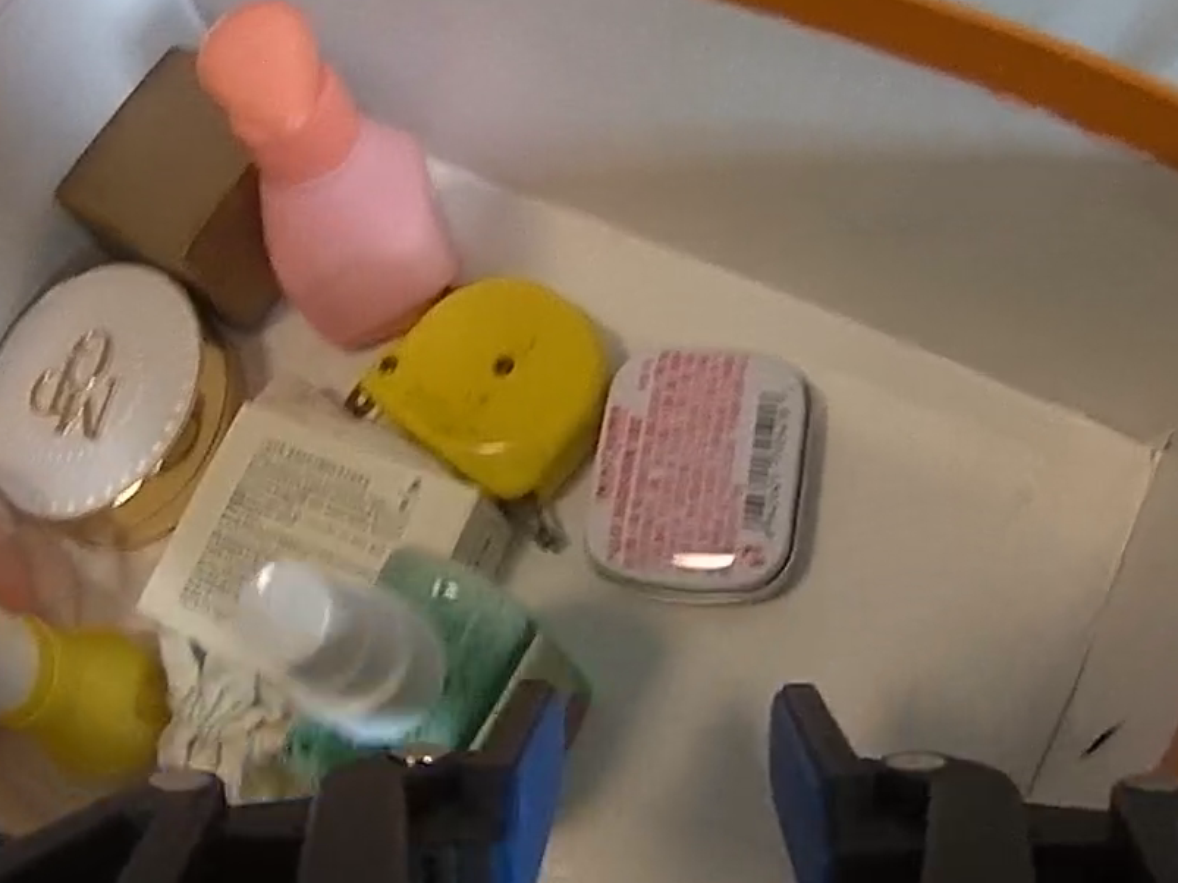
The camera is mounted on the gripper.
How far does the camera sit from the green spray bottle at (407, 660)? 15.1 cm.
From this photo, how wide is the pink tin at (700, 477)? 4.8 cm.
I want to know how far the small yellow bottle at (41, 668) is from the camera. 20.1 cm.
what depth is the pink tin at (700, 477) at 23.9 cm.
